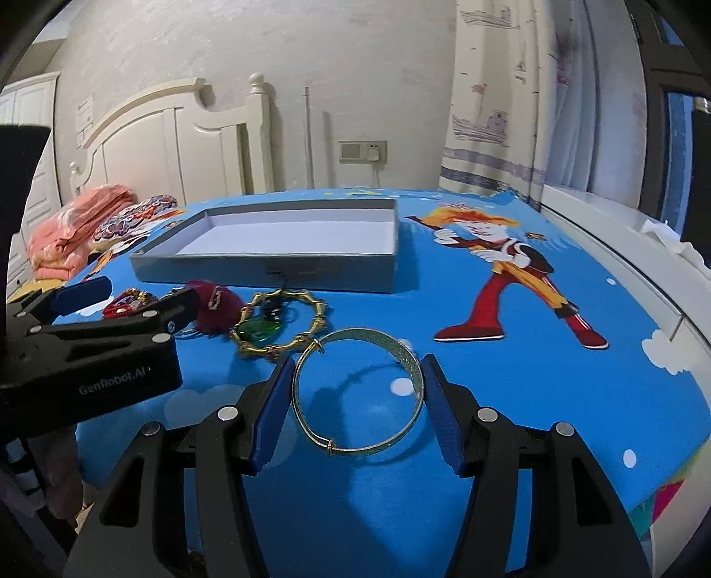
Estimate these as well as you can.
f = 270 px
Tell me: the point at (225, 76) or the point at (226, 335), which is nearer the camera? point at (226, 335)
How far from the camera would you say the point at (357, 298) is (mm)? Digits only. 209
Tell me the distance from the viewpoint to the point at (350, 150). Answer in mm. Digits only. 913
